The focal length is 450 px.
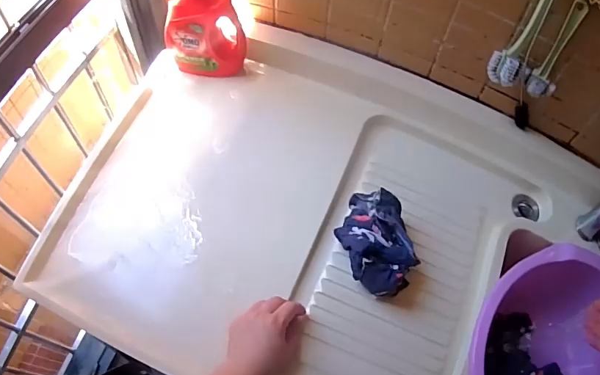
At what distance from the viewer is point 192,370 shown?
56.7 centimetres

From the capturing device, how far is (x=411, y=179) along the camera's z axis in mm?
759

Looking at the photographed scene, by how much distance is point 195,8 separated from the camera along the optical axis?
68.7 centimetres

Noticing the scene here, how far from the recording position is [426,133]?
796mm

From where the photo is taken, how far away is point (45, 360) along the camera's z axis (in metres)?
1.630

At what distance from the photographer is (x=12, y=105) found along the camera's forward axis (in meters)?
1.270

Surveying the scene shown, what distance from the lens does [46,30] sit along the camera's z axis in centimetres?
58.9

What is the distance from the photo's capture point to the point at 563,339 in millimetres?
760

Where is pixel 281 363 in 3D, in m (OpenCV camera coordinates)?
(-0.022, 0.225, 0.550)

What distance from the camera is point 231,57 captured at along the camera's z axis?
0.789 metres
